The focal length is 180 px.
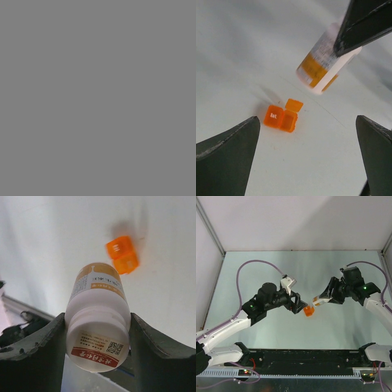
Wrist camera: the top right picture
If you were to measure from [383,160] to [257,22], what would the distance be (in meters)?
0.421

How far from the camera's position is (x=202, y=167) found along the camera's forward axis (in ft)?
0.245

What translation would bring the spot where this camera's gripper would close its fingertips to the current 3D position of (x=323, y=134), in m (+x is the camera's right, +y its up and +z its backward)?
(0.050, -0.055, -0.210)

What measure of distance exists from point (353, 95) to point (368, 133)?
0.305 meters

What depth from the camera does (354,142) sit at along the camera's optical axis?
365mm

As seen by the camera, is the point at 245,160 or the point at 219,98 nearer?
the point at 245,160

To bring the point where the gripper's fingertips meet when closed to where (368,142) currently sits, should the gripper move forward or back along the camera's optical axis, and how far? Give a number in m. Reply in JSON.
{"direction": "back", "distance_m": 0.034}

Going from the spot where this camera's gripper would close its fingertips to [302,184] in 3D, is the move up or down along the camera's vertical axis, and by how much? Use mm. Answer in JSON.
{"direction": "down", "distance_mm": 139}

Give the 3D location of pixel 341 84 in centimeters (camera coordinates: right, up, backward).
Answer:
(11.2, 3.2, -40.9)

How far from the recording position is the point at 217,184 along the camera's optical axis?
0.281 ft

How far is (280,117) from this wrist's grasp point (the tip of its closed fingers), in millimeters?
188

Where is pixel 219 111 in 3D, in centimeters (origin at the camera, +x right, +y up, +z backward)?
(-13.8, -2.6, -33.9)

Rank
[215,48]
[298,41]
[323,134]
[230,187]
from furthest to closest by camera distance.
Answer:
1. [298,41]
2. [215,48]
3. [323,134]
4. [230,187]

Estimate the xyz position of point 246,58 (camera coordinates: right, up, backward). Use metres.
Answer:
(-0.101, 0.086, -0.388)

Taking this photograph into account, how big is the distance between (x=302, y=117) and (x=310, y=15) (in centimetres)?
28.3

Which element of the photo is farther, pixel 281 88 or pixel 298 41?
pixel 298 41

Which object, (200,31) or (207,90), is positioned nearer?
(207,90)

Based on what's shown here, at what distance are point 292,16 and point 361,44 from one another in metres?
0.330

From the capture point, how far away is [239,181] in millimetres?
111

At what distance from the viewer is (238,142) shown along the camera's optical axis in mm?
110

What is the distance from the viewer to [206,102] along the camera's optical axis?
34.1 centimetres

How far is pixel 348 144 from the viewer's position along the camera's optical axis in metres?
0.361

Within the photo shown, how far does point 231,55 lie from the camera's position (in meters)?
0.385

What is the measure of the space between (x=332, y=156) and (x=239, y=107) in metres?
0.207

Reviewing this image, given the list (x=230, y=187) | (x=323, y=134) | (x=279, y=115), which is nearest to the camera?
(x=230, y=187)

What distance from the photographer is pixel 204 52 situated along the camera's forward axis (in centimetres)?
37.6

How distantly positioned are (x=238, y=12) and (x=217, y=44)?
103 mm
